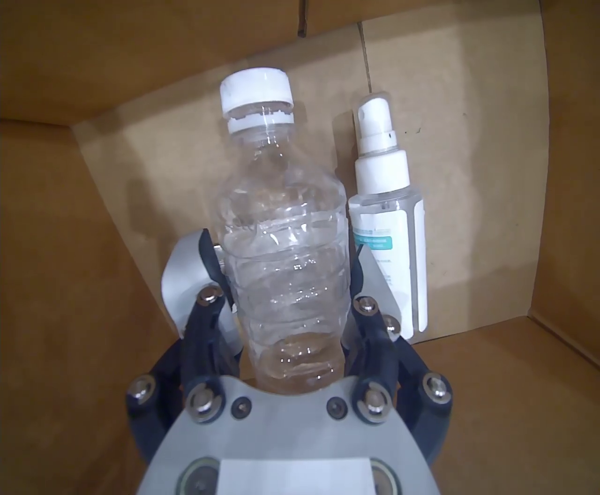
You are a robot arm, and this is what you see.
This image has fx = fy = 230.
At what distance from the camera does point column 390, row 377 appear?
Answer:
Around 2.5 inches
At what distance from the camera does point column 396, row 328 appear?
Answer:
Around 3.2 inches
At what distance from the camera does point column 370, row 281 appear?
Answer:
Around 3.9 inches
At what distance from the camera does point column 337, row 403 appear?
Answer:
Around 2.4 inches
